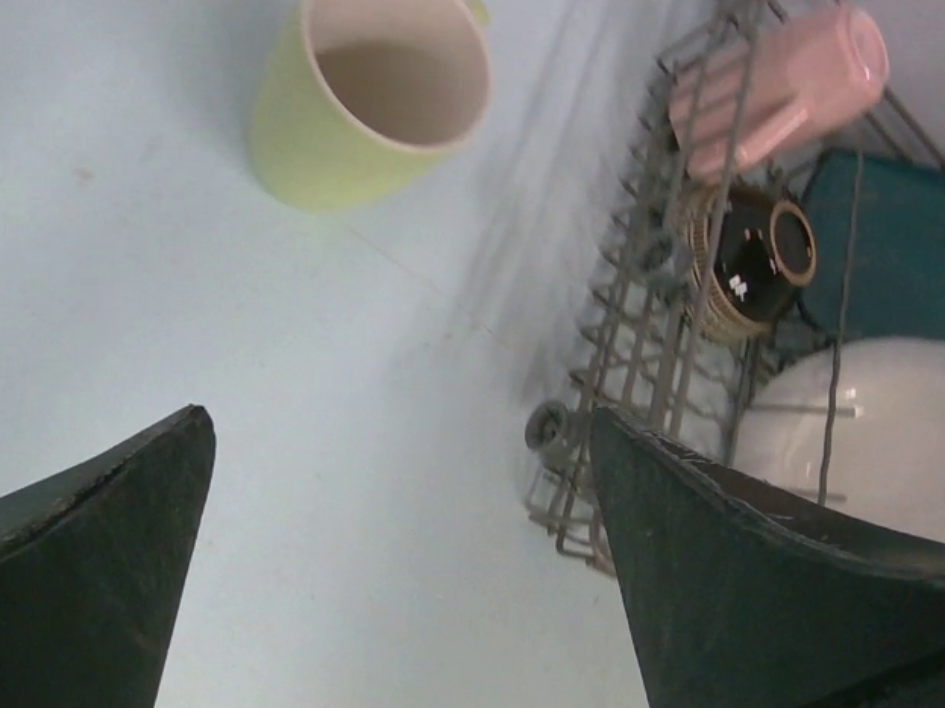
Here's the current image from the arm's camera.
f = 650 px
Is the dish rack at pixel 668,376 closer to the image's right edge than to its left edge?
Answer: Yes.
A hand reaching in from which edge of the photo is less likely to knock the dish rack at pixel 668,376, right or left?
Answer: Left.
